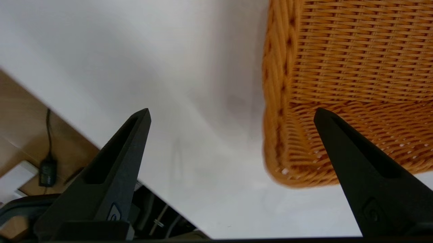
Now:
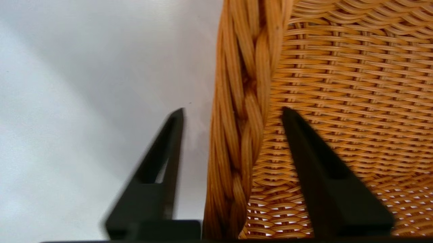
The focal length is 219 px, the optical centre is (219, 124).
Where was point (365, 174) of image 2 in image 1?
[371, 99]
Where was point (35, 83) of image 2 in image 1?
[135, 13]
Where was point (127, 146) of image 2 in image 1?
[190, 66]
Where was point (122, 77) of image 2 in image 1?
[189, 10]
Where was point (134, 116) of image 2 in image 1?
[196, 41]
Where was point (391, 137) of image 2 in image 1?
[390, 67]
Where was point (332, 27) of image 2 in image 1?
out of view
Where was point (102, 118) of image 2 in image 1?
[175, 42]
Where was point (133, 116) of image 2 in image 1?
[195, 41]
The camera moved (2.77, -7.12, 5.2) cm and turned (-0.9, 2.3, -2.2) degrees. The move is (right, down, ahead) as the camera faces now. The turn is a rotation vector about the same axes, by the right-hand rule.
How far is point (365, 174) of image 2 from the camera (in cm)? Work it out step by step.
Same point in image 1: (371, 99)
Lens distortion: small
With the camera's turn undone = (371, 99) rotated by (0.9, -2.3, 2.2) degrees = (359, 102)
Shift in y = 102 - 174 = -72 px
Pixels from centre = 102 - 124 = -22 px
Depth = (focal length * move down - pixels from centre * move ahead) / shift = (219 * (-7.12) - (-22) * 5.2) / (-72) = (-1559.28 - (-114.4)) / (-72) = -1444.88 / (-72) = 20.1 cm
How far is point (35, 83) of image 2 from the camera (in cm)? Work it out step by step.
Same point in image 1: (135, 13)
Lens distortion: small
With the camera's turn undone = (135, 13) rotated by (0.9, -2.3, 2.2) degrees = (129, 3)
Shift in x = 129 - 35 = 94 px
Pixels from centre = 129 - 219 = -90 px
Depth = (focal length * move right - pixels from centre * move ahead) / shift = (219 * 2.77 - (-90) * 5.2) / 94 = (606.63 - (-468)) / 94 = 1074.63 / 94 = 11.4 cm
